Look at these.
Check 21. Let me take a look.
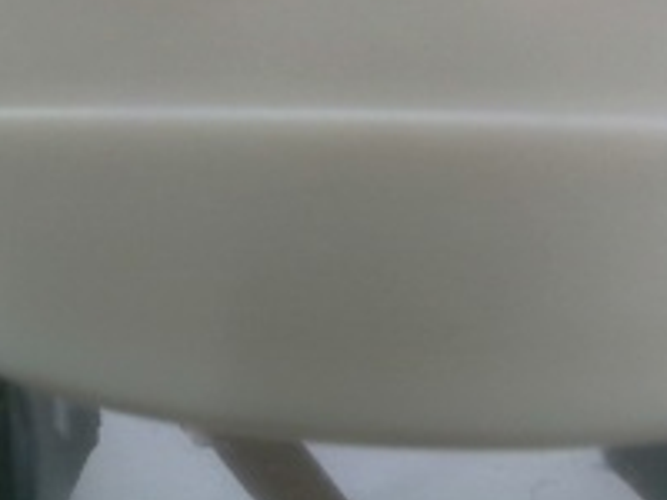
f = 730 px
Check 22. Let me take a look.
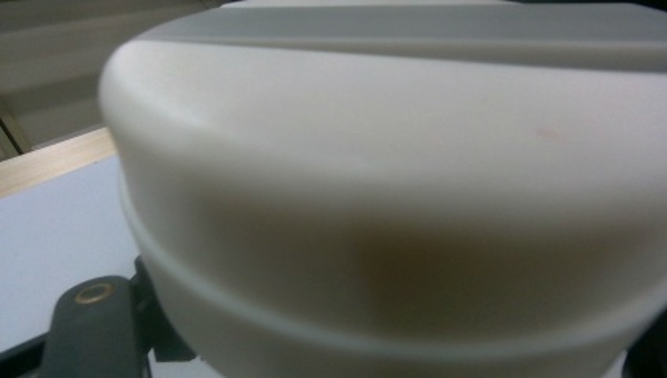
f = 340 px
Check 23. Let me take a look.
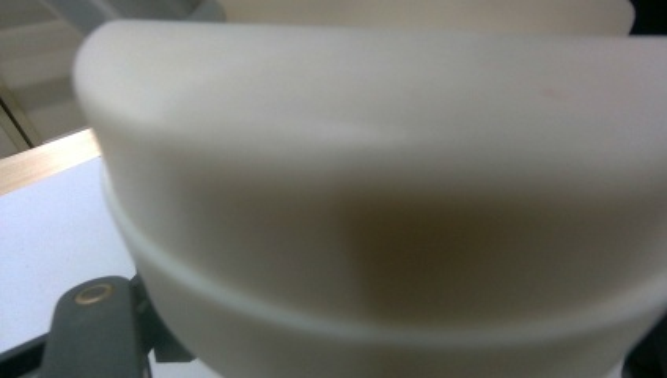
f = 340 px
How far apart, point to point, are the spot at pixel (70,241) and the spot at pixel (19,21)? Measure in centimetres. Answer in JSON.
{"estimate_cm": 123.5}
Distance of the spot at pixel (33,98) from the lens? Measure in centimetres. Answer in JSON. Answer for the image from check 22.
{"estimate_cm": 108.0}
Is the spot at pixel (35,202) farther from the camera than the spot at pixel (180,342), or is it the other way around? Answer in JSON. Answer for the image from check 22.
{"estimate": "spot at pixel (35,202)"}
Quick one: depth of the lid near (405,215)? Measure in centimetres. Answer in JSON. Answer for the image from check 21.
{"estimate_cm": 4.7}
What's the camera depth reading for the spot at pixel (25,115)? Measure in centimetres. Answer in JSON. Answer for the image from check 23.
{"estimate_cm": 107.6}
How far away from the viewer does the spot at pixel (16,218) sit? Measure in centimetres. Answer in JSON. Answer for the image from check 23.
{"estimate_cm": 18.5}
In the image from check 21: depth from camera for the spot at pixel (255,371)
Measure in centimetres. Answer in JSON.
{"estimate_cm": 5.0}
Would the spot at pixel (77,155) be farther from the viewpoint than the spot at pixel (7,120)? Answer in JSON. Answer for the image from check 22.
{"estimate": false}
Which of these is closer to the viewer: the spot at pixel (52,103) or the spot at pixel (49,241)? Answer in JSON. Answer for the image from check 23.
{"estimate": "spot at pixel (49,241)"}
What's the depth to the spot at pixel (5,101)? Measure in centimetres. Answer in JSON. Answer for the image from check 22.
{"estimate_cm": 103.0}
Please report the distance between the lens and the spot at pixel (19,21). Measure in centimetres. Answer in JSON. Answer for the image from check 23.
{"estimate_cm": 98.5}
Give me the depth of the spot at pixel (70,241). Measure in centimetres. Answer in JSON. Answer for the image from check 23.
{"estimate_cm": 17.2}
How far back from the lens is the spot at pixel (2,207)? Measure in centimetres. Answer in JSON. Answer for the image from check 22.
{"estimate_cm": 19.6}
